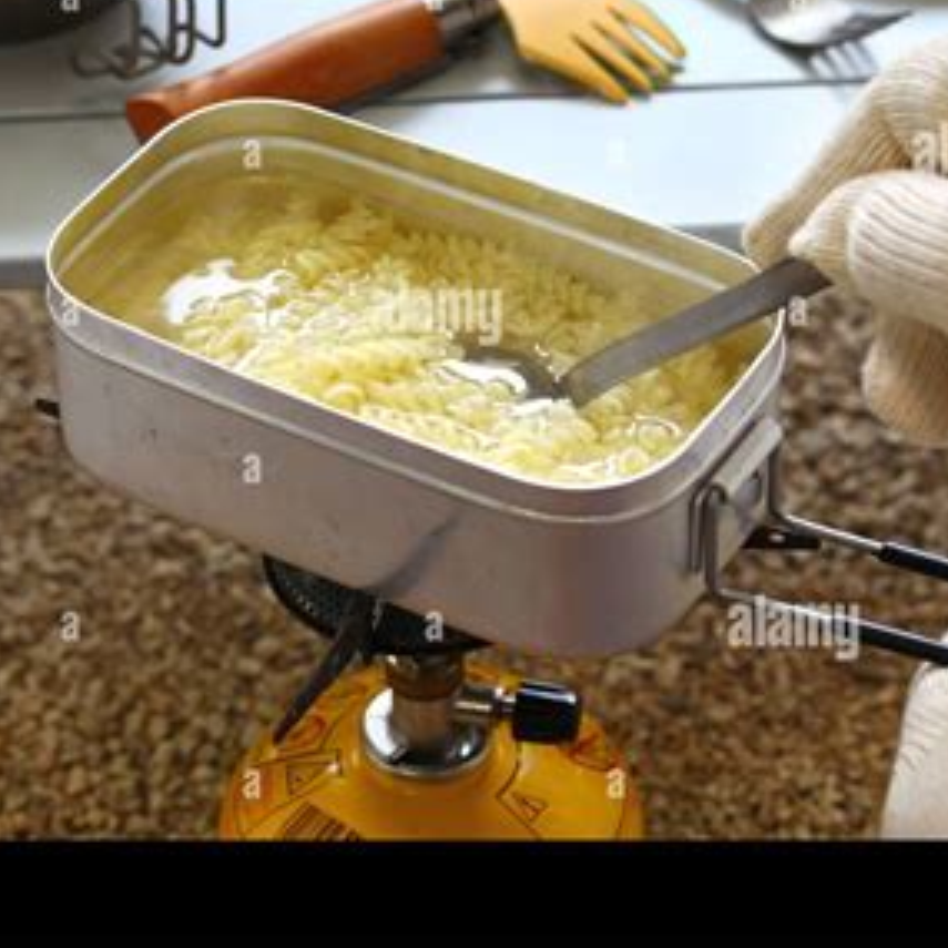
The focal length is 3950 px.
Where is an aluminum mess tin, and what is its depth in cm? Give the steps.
Pixel: (387, 474)
Opposite edges: (48, 261), (740, 547)
Size in pixels = √((740 − 48)² + (547 − 261)²) = 749 px
Actual size ≈ 15.5 cm
Distance = focal length × actual size ÷ size in pixels = 3950 × 15.5 ÷ 749 = 81.7 cm
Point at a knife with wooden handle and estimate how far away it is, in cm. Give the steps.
Pixel: (337, 54)
Opposite edges: (131, 121), (497, 4)
Size in pixels = √((497 − 131)² + (121 − 4)²) = 384 px
Actual size ≈ 9.6 cm
Distance = focal length × actual size ÷ size in pixels = 3950 × 9.6 ÷ 384 = 98.8 cm
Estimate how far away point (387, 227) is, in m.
0.885
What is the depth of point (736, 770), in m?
1.097
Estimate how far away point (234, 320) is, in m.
0.861
